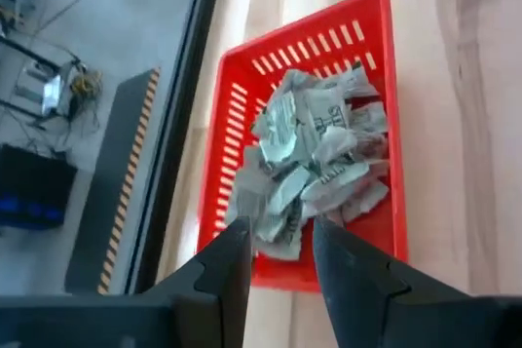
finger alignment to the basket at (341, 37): 4.2 cm right, then 6.9 cm up
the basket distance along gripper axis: 10.9 cm
